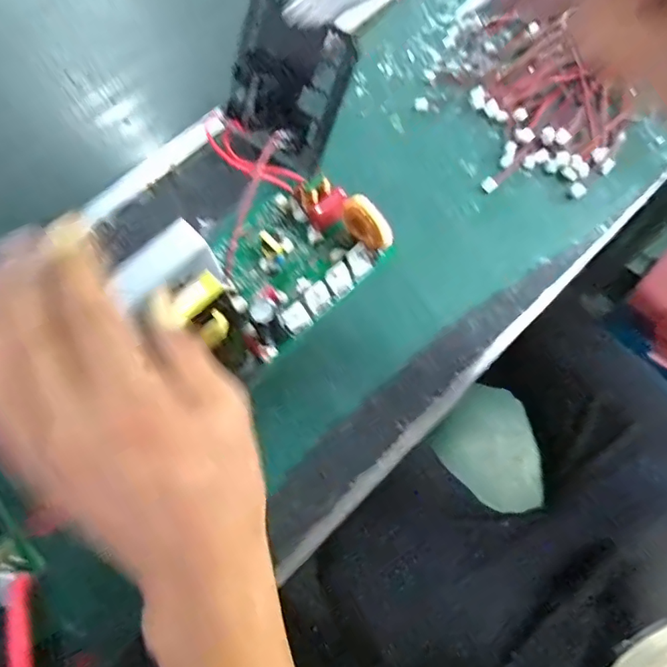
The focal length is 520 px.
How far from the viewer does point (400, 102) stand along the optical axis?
41.4cm

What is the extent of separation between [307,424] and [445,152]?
232 millimetres

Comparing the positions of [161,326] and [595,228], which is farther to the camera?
[595,228]

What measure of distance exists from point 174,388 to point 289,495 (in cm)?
13.4

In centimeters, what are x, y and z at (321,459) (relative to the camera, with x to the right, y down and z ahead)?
(-0.7, 7.9, 32.1)

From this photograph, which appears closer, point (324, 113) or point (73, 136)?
point (324, 113)

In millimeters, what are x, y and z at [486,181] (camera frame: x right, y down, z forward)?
(113, -112, 383)

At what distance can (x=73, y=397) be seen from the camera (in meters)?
0.188

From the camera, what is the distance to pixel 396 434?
12.83 inches

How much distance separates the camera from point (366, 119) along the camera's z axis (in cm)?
40.8

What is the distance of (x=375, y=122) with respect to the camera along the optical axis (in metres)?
0.407

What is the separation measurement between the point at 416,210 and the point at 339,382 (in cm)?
14.0

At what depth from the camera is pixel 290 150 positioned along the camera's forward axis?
0.381 meters

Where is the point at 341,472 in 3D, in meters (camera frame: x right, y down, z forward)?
(0.005, 0.086, 0.319)

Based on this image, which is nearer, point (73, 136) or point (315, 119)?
point (315, 119)

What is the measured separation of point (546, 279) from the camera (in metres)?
0.356

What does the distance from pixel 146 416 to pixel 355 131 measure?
0.973 feet

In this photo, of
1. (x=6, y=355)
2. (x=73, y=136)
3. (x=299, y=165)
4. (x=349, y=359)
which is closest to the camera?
(x=6, y=355)

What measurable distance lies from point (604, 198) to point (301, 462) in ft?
0.929

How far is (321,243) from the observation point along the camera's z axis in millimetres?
365

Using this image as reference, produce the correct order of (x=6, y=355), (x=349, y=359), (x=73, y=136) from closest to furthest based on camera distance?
(x=6, y=355), (x=349, y=359), (x=73, y=136)

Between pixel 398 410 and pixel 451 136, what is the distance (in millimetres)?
220

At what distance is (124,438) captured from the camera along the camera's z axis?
0.615 ft
